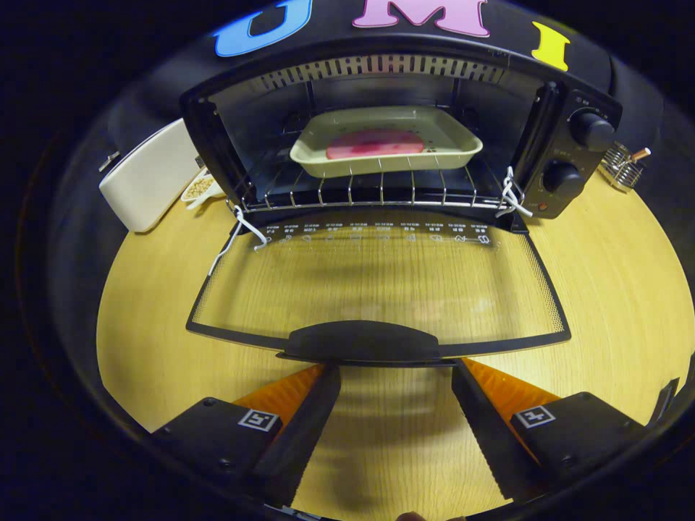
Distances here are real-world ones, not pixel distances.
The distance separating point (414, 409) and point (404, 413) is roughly 8 mm.
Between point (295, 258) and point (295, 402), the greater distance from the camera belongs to point (295, 258).
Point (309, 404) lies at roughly 92 mm from the camera.
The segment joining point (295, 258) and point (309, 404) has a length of 150 mm.
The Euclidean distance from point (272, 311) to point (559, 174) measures 275 mm.
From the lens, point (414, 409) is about 129 mm away.
